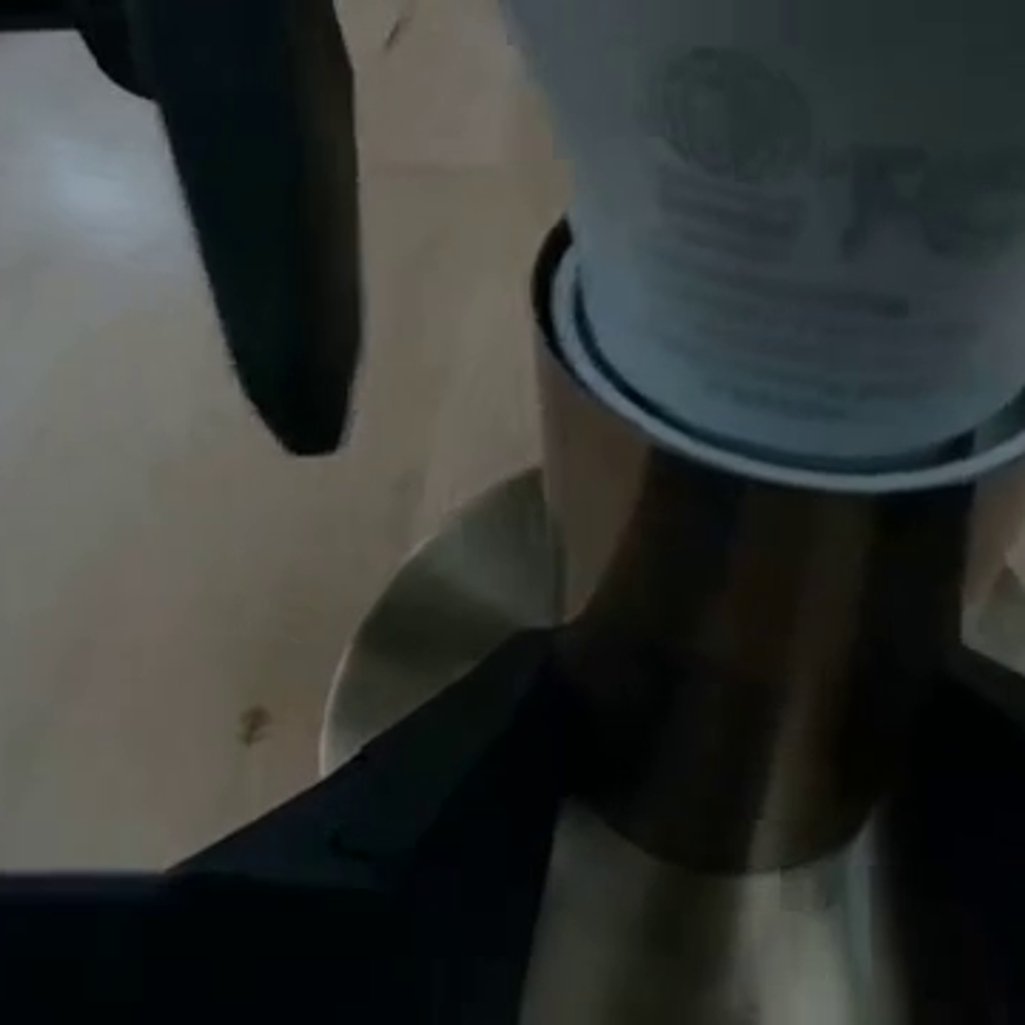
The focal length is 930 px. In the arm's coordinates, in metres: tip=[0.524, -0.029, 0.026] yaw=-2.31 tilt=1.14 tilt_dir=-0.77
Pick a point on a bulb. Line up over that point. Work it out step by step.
Bulb: pixel (861, 166)
Spot straight below the gripper: (714, 781)
Gap right in the picture ≈ -0.004 m
Gap up in the picture ≈ -0.018 m, ignoring height (the point only appears above the landing spot because of the viewpoint)
Picture right, in the arm's axes = (cos(yaw), sin(yaw)) = (cos(-2.31), sin(-2.31)) = (-0.674, -0.739)
Picture up, in the arm's axes = (-sin(yaw), cos(yaw)) = (0.739, -0.674)
Move = gap right * picture right + gap up * picture up = -0.004 * (-0.674, -0.739) + (-0.018) * (0.739, -0.674) = (-0.011, 0.015) m
Goal = tip + move = (0.524, -0.029) + (-0.011, 0.015) = (0.513, -0.014) m
Distance to move = sqrt((-0.011)^2 + 0.015^2) = 0.019 m
Already lined up (within 0.02 m)? 0.019 < 0.02, so yes
